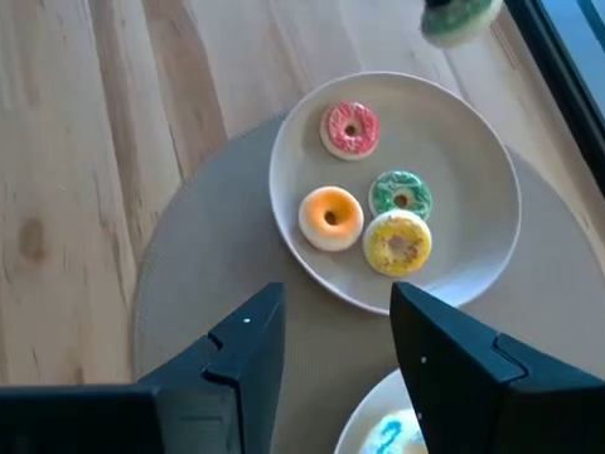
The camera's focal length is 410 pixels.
In the real scene, the orange donut at [333, 218] and the yellow donut at [398, 244] are separated by 2.0 inches, point to point.
Along the camera's viewing axis, the green donut at [400, 194] is 12.4 inches out.
Taking depth into account, the red donut at [349, 130] and the green donut at [400, 194] are 2.6 inches apart.
The estimated depth of the yellow donut at [398, 244] from the camera is 11.4 inches.
